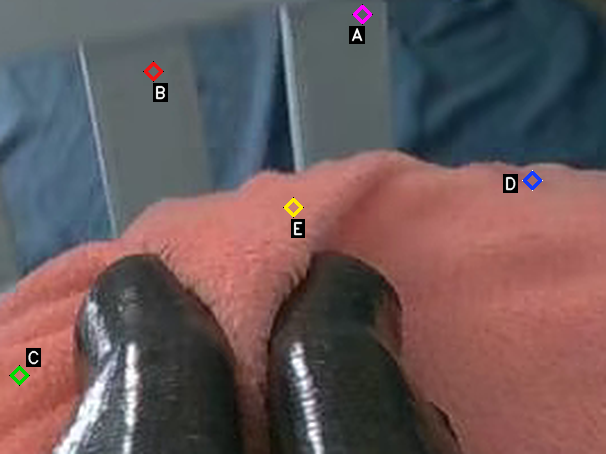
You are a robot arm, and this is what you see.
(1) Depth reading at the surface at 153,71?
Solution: 0.373 m
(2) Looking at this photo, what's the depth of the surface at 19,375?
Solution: 0.108 m
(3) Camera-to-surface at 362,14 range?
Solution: 0.408 m
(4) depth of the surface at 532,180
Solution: 0.146 m
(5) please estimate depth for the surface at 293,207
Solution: 0.115 m
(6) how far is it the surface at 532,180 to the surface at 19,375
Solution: 0.081 m
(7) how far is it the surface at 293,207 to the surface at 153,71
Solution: 0.272 m
